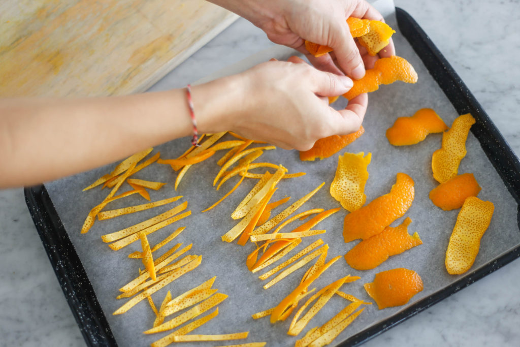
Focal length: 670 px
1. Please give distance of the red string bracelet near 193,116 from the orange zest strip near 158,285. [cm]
17.3 centimetres
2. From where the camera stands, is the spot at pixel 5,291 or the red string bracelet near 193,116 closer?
The red string bracelet near 193,116
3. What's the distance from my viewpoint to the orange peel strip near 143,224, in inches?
25.9 inches
